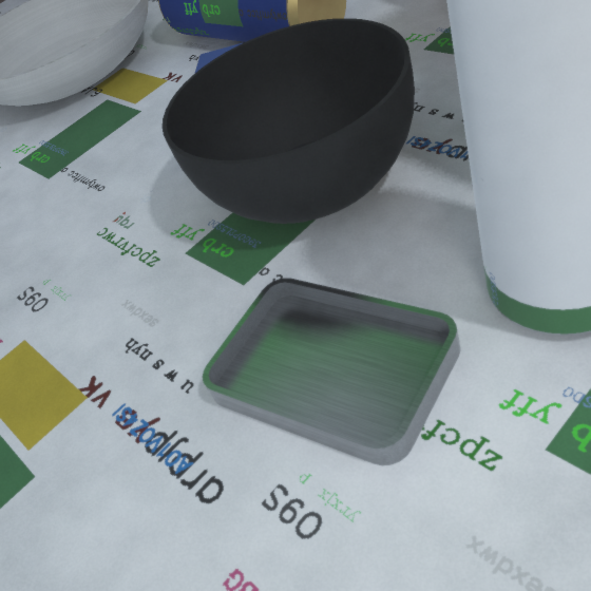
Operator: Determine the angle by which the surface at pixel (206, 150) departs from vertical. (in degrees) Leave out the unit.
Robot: 24
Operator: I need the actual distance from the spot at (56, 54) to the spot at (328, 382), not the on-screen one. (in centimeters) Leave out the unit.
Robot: 43
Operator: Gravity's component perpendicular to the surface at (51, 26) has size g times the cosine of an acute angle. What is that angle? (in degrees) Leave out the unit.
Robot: 47
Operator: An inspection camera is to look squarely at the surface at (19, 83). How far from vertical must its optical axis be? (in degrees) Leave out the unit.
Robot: 75
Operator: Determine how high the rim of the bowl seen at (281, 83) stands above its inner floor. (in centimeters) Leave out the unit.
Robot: 5
